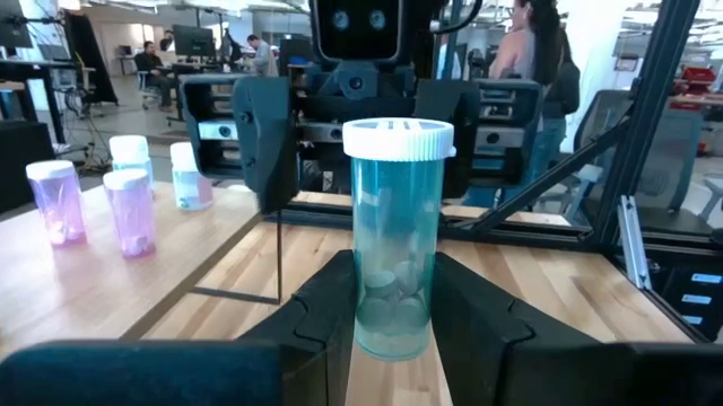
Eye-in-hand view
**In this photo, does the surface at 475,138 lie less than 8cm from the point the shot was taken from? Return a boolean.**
False

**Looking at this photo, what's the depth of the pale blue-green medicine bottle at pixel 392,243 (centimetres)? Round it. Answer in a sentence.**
From the lens, the pale blue-green medicine bottle at pixel 392,243 is about 9cm away.

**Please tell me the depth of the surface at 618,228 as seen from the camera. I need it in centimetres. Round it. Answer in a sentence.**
In camera coordinates, the surface at 618,228 has a depth of 61cm.

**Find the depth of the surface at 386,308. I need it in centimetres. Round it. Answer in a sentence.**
From the lens, the surface at 386,308 is about 9cm away.

